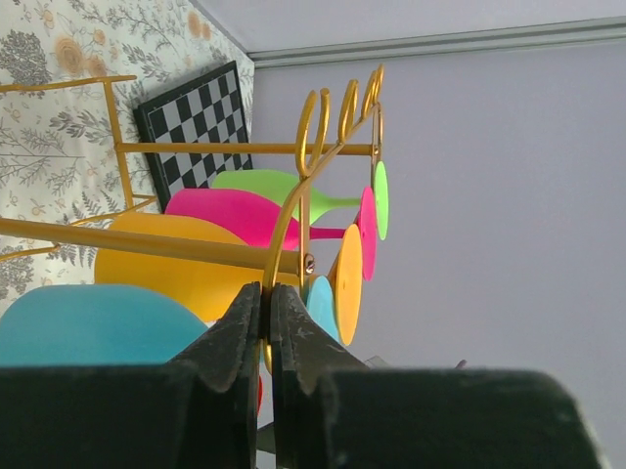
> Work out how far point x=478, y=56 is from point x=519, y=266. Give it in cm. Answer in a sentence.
I'd say 40.6cm.
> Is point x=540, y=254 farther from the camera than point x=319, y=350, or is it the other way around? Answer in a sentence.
That would be point x=540, y=254.
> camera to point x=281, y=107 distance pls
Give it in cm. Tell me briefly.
Close to 92.9cm.
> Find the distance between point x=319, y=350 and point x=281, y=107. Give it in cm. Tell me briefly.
Looks like 90.0cm.
